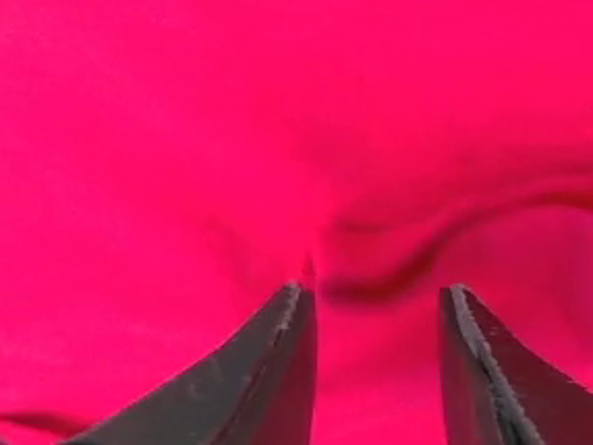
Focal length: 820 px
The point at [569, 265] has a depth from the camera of 17.8 cm.
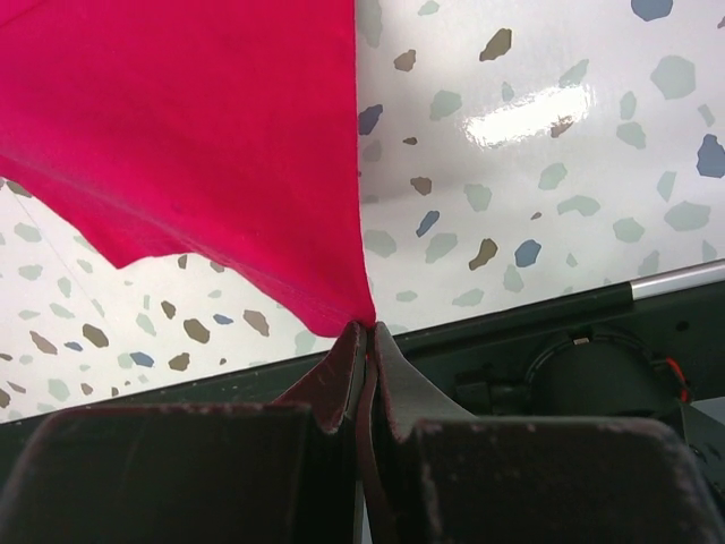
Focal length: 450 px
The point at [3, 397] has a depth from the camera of 32.1 cm.
